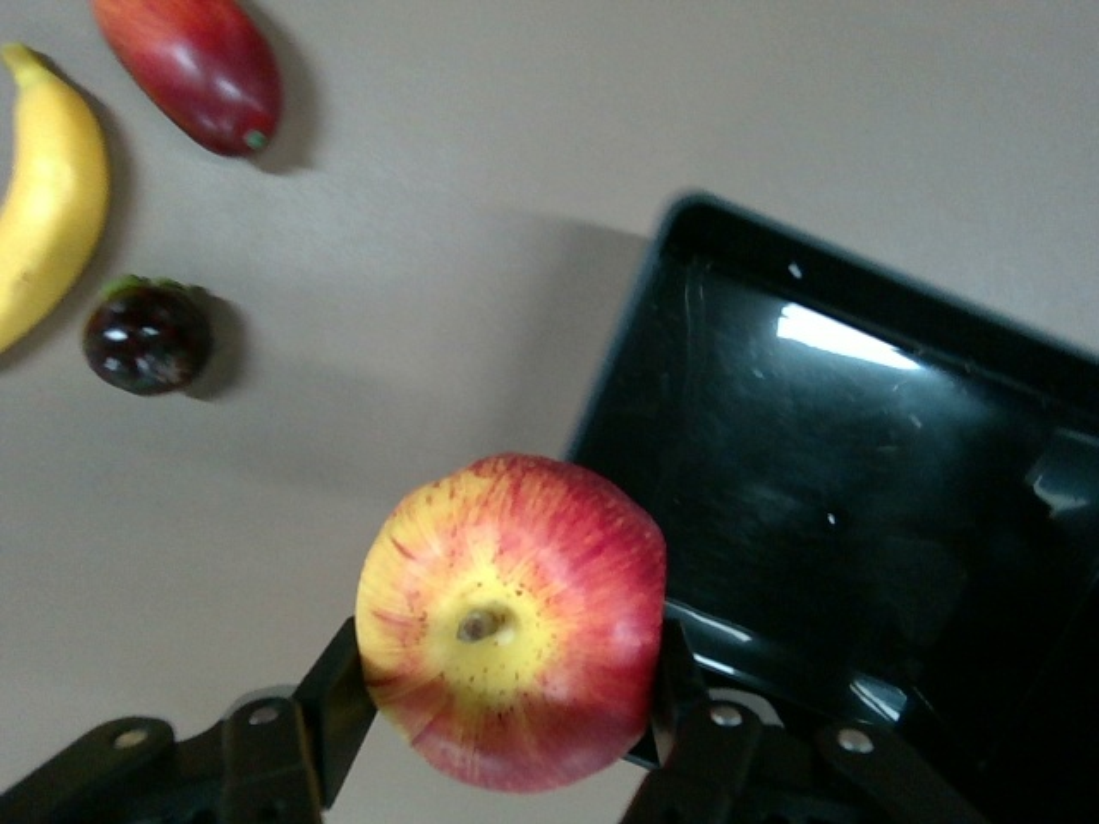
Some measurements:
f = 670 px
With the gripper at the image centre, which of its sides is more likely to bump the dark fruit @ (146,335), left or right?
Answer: Left
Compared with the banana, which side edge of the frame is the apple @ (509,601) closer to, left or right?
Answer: Right
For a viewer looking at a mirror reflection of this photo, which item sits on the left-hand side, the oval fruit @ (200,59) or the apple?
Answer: The apple
